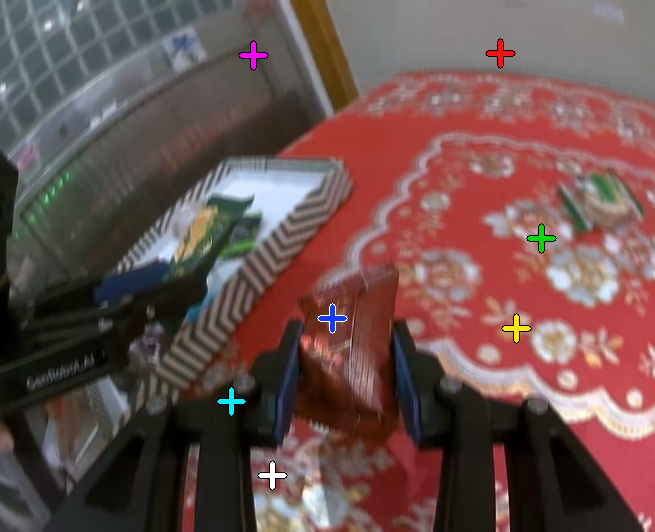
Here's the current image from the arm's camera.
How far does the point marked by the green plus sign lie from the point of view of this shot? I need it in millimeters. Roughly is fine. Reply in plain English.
It's roughly 180 mm from the lens.
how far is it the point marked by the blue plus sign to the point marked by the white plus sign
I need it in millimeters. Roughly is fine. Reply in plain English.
Straight line: 115 mm.
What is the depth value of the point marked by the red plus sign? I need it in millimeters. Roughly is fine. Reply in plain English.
Its depth is about 420 mm.
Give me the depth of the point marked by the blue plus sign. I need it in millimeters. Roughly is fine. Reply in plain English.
I'd say 109 mm.
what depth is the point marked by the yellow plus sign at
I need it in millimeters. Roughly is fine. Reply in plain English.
148 mm from the camera.
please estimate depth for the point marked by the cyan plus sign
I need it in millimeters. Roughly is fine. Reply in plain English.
About 69 mm.
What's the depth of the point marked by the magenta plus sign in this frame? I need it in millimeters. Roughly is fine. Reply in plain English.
The camera is 533 mm from the point marked by the magenta plus sign.
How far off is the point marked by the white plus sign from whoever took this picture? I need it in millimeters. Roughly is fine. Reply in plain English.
About 141 mm.
